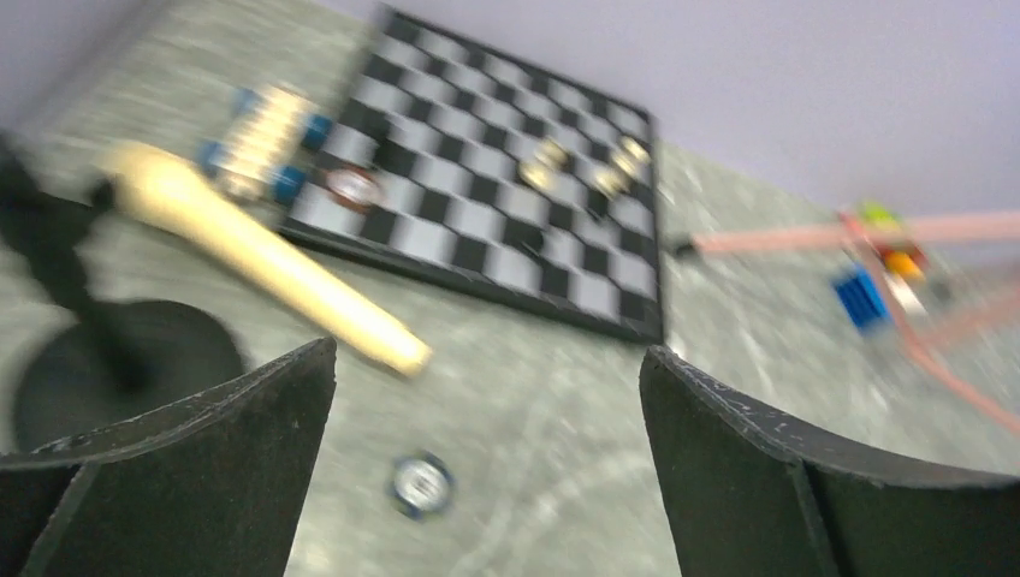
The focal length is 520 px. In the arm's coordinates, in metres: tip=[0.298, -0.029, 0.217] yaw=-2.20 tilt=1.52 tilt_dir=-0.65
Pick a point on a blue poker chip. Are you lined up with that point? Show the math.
Blue poker chip: pixel (422, 480)
Going straight down, the gripper lands at: (377, 511)
Error right in the image ≈ 0.024 m
Error up in the image ≈ 0.020 m
Image right, in the arm's axes = (cos(yaw), sin(yaw)) = (cos(-2.20), sin(-2.20)) = (-0.589, -0.808)
Image up, in the arm's axes = (-sin(yaw), cos(yaw)) = (0.808, -0.589)
Move = error right * image right + error up * image up = 0.024 * (-0.589, -0.808) + 0.020 * (0.808, -0.589) = (0.002, -0.031) m
New position = tip + move = (0.298, -0.029) + (0.002, -0.031) = (0.300, -0.060) m
Distance to move = sqrt(0.002^2 + (-0.031)^2) = 0.031 m
Lined up (within 0.02 m)? 0.031 >= 0.02, so no
